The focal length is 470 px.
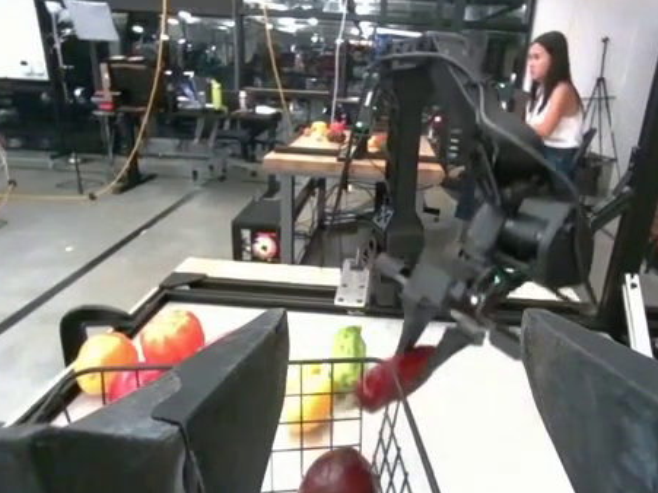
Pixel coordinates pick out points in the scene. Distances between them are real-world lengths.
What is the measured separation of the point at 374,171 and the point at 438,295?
1.34 m

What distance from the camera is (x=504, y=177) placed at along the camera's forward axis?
443mm

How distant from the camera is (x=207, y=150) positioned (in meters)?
4.79

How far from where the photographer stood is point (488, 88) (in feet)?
1.66

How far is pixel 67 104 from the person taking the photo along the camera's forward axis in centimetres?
407.9

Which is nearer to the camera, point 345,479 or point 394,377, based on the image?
point 345,479

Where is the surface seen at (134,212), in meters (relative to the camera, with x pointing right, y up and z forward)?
(-1.474, 0.261, 3.715)

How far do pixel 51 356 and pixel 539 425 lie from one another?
2.03 meters

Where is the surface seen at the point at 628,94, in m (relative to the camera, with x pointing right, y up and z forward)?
(2.580, 1.317, 3.888)

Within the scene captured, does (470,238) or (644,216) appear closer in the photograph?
(470,238)

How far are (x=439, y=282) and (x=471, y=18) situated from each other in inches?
181.90

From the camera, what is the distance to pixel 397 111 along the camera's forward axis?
0.64 metres

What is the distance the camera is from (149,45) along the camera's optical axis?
393.1cm

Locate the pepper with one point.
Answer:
(400,377)

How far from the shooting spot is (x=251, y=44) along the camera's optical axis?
4.13 metres

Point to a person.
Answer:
(555,92)

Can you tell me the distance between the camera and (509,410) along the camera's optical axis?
552mm

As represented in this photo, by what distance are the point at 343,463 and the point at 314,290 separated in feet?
1.43

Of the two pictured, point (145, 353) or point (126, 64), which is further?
point (126, 64)
